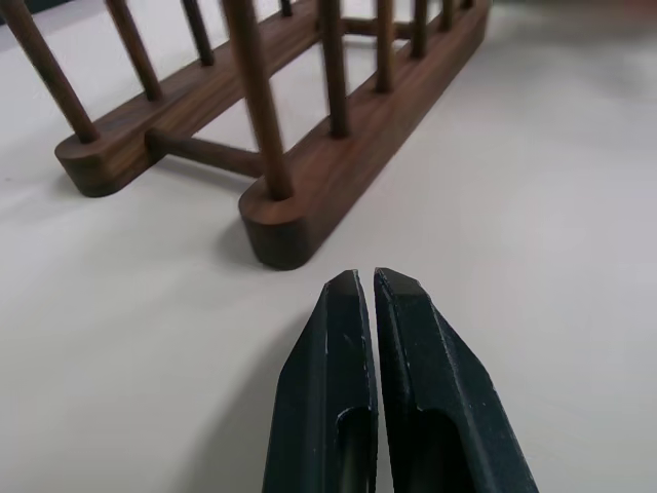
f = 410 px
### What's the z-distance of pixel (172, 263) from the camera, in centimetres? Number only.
13.8

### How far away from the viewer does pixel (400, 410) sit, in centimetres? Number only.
6.2

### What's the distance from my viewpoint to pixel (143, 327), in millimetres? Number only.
121

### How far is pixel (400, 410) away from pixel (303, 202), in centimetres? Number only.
7.5

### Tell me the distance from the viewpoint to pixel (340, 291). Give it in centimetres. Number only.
8.7

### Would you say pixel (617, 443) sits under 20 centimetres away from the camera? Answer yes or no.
Yes

